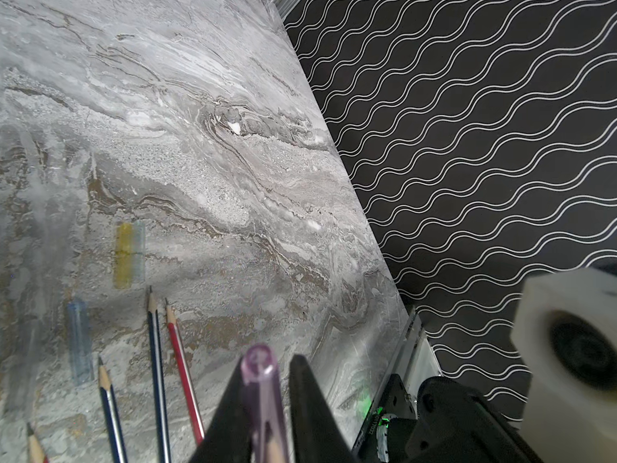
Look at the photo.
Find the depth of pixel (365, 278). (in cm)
49.3

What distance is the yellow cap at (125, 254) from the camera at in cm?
19.0

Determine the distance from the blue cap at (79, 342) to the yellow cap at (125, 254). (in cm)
6.0

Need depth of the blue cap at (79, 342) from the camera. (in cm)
15.6

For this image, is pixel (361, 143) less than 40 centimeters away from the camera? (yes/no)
No.

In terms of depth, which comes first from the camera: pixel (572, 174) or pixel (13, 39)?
pixel (13, 39)

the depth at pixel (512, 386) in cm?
55.0

